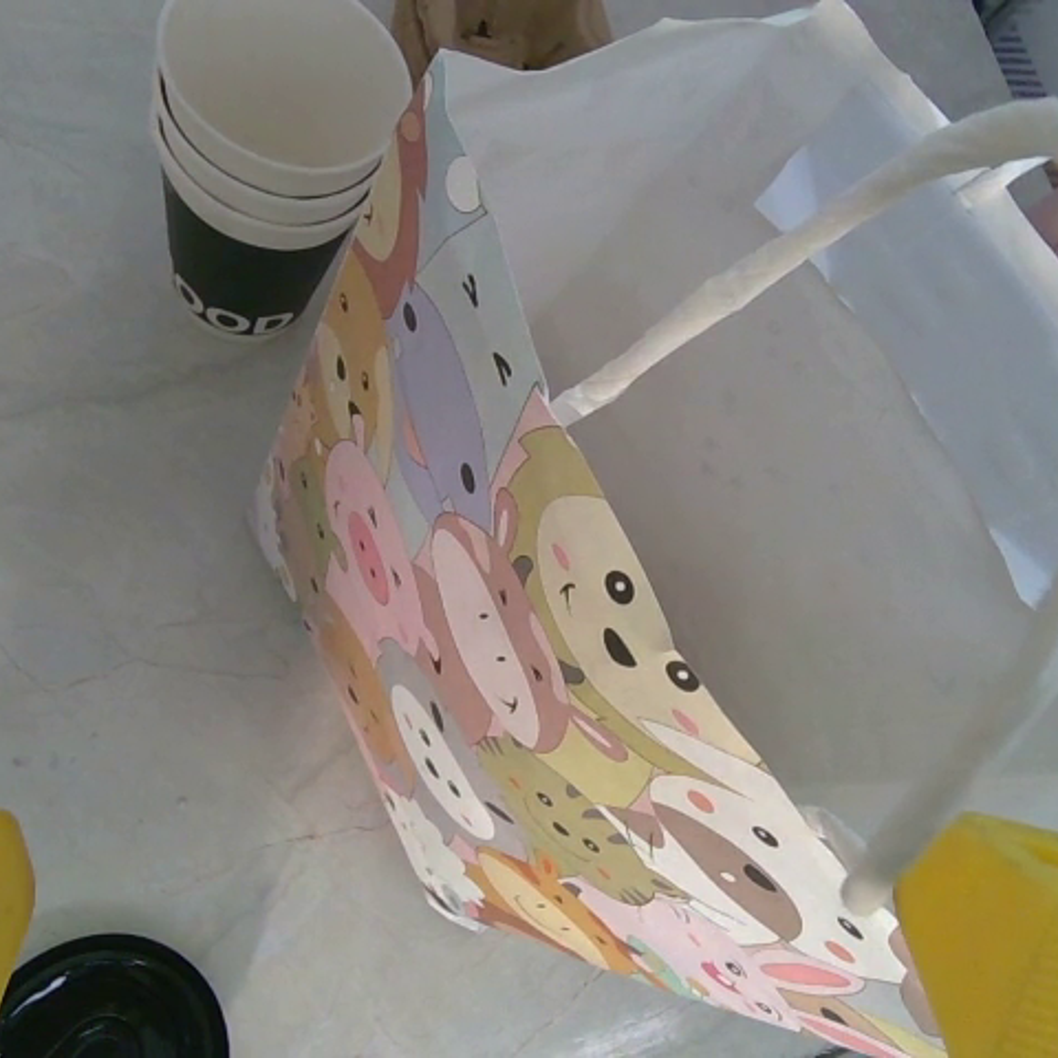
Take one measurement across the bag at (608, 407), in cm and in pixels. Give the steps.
True span ≈ 23.7 cm
Edge pixels: (592, 962), (620, 46)
Span in the image = sqrt((620 - 592)^2 + (962 - 46)^2) = 916 px
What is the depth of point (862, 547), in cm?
26.7
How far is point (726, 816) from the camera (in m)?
0.144
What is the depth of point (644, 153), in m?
0.224
